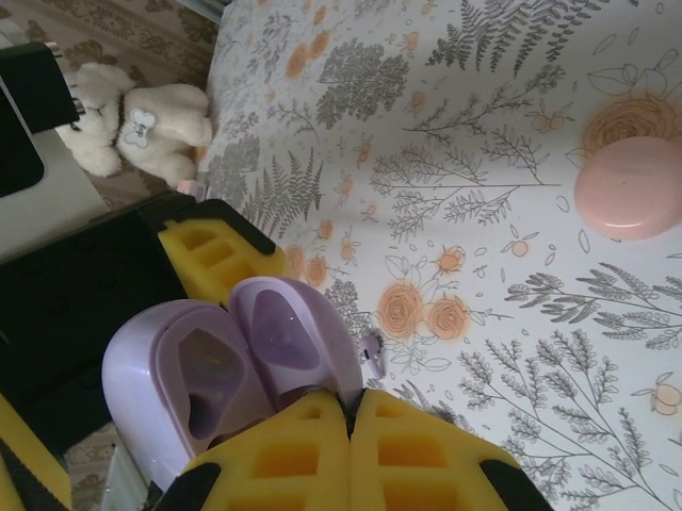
What is the distance between the camera and the surface at (x=488, y=376)?
a) 24.7 centimetres
b) 11.8 centimetres
a

If I drew a straight line from the closed pink case @ (x=631, y=190) to the lilac charging case @ (x=160, y=383), how long would it be?
a) 10.6 centimetres
b) 20.8 centimetres
b

which one closer to camera, the closed pink case @ (x=631, y=190) or the lilac charging case @ (x=160, y=383)?
a) the closed pink case
b) the lilac charging case
b

In this picture, how far from the camera is the lilac earbud @ (x=371, y=355)?
a) 16.7 centimetres
b) 30.2 centimetres
b

Estimate depth: the surface at (x=83, y=492).
a) 70.7 centimetres
b) 39.4 centimetres
a

